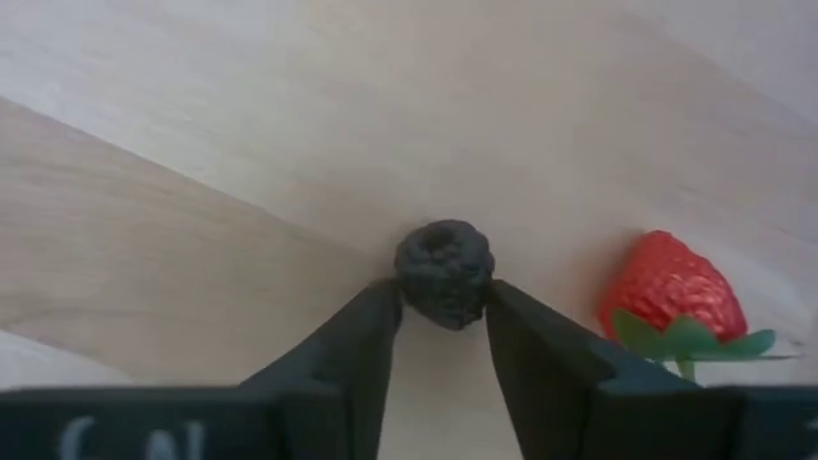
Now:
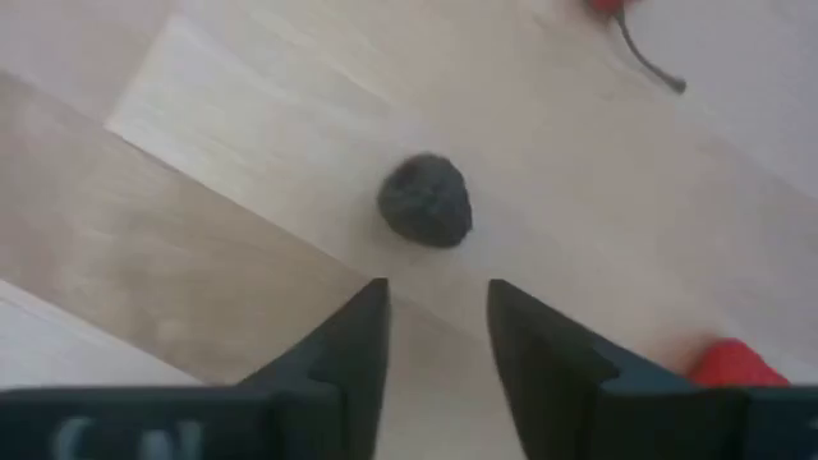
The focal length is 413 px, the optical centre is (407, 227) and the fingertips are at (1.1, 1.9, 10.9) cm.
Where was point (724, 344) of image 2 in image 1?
[648, 239]
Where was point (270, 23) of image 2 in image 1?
out of view
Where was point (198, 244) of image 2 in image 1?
out of view
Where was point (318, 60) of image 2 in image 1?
out of view
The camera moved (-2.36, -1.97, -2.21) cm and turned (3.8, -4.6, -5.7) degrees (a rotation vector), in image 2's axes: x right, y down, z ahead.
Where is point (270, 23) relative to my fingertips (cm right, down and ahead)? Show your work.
Same point in image 1: out of view, so can't triangulate
Estimated depth ≈ 11.4 cm
Right of the camera = (x - centre x) · depth / focal length = (270 - 407) · 11.4 / 413 = -3.8 cm
Down from the camera = (y - centre y) · depth / focal length = (23 - 227) · 11.4 / 413 = -5.6 cm
From the fingertips = (right, down, depth) - fingertips = (-3.8, -5.6, 11.4) - (1.1, 1.9, 10.9) = (-4.9, -7.5, 0.5) cm
Would closing now pinch that exact spot? no
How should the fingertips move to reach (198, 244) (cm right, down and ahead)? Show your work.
Same point in image 1: out of view, so can't triangulate
Estimated depth ≈ 11.2 cm
Right of the camera = (x - centre x) · depth / focal length = (198 - 407) · 11.2 / 413 = -5.7 cm
Down from the camera = (y - centre y) · depth / focal length = (244 - 227) · 11.2 / 413 = 0.5 cm
From the fingertips = (right, down, depth) - fingertips = (-5.7, 0.5, 11.2) - (1.1, 1.9, 10.9) = (-6.8, -1.4, 0.3) cm
Would closing now pinch that exact spot? no
